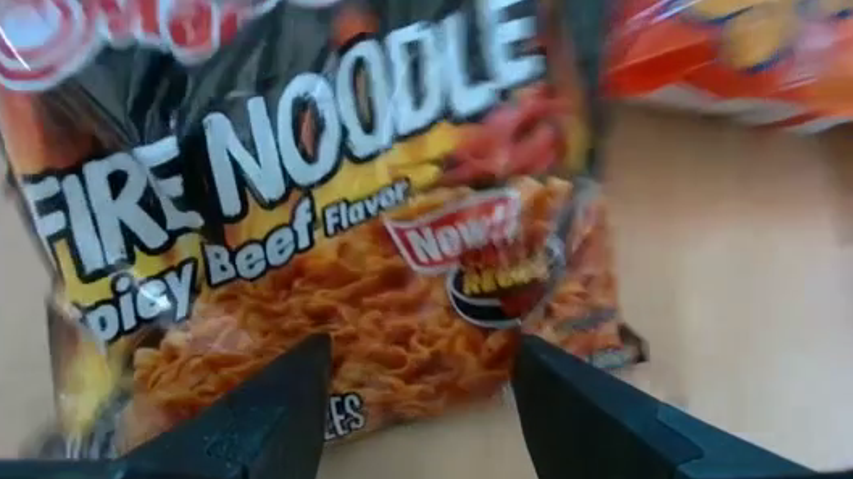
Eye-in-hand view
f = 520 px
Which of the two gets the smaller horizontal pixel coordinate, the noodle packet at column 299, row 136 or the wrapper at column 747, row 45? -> the noodle packet
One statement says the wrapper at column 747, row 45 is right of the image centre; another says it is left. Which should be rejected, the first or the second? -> the second
